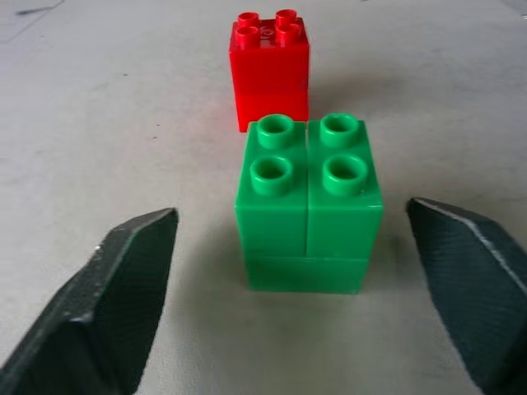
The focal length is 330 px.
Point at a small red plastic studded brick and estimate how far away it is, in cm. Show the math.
Position in the image: (269, 48)
Edge pixels: (232, 73), (308, 64)
Apparent span = √((308 − 232)² + (73 − 64)²) = 77 px
Real span ≈ 3.0 cm
Distance = focal length × real span ÷ apparent span = 330 × 3.0 ÷ 77 = 12.9 cm
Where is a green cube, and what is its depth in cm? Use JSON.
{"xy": [272, 199], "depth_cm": 7.4}
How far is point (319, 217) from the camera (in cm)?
7.3
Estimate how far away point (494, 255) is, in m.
0.06
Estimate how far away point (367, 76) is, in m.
0.17
